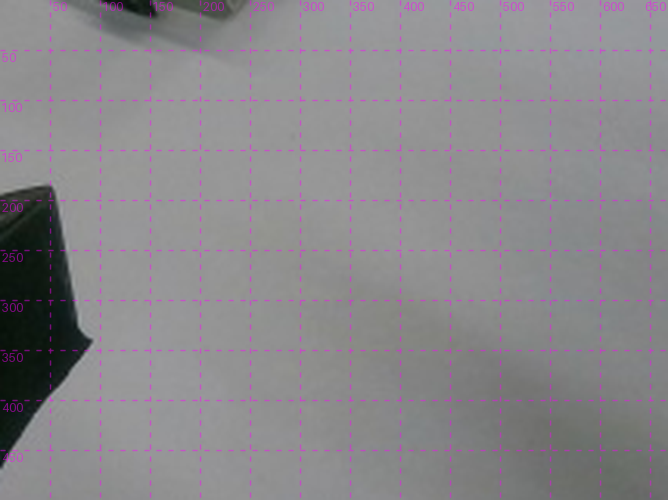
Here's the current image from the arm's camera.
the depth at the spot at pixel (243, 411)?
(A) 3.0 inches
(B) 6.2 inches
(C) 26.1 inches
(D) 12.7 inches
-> B
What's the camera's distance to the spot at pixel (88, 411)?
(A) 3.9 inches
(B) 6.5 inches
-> B
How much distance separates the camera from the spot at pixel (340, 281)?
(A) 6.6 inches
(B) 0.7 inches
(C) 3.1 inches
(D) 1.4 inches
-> A
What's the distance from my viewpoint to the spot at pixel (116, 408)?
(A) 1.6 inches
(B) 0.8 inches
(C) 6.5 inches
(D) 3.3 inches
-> C
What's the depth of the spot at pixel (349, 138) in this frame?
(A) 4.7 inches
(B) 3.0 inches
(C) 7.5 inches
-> C
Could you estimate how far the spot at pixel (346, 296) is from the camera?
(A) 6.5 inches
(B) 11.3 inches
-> A
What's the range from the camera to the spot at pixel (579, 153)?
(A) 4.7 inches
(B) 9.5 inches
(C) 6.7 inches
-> C
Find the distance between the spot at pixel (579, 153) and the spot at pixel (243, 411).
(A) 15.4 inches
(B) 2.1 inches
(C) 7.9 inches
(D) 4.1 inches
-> D
